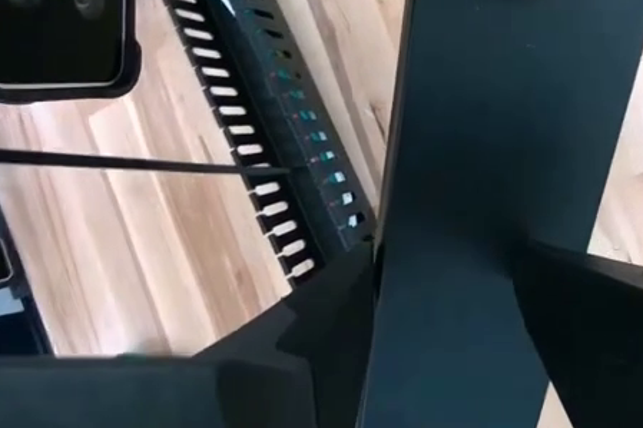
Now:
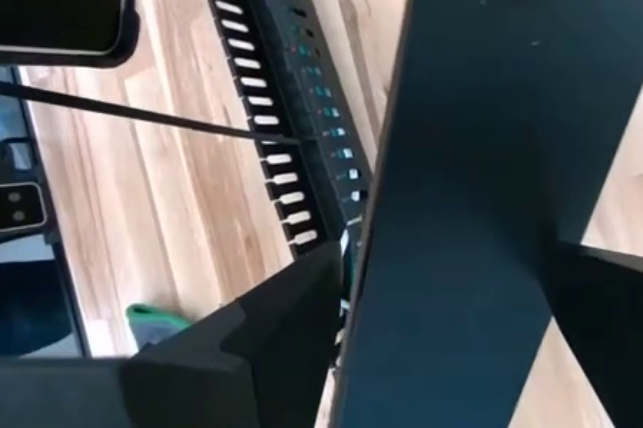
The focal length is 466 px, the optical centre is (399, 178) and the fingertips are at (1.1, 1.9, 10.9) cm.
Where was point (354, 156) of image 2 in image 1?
[347, 179]
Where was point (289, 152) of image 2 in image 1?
[277, 180]
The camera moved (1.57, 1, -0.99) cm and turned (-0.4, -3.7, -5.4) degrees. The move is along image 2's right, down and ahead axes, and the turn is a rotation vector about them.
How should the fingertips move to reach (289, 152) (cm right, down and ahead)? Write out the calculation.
Same point in image 1: (277, 180)
Lens distortion: small
Without the rotation = (277, 180) rotated by (0.4, 3.7, 5.4) degrees = (309, 167)
Parallax in x = 309 - 289 = 20 px
Pixels from centre = 309 - 399 = -90 px
Depth = (focal length * move right - pixels from centre * move ahead) / parallax = (466 * 1.57 - (-90) * (-0.99)) / 20 = (731.62 - 89.1) / 20 = 642.52 / 20 = 32.1 cm
Right of the camera = (x - centre x) * depth / focal length = (289 - 399) * 32.1 / 466 = -7.6 cm
Down from the camera = (y - centre y) * depth / focal length = (152 - 178) * 32.1 / 466 = -1.8 cm
From the fingertips = (right, down, depth) - fingertips = (-7.6, -1.8, 32.1) - (1.1, 1.9, 10.9) = (-8.7, -3.7, 21.2) cm
Between the fingers? no
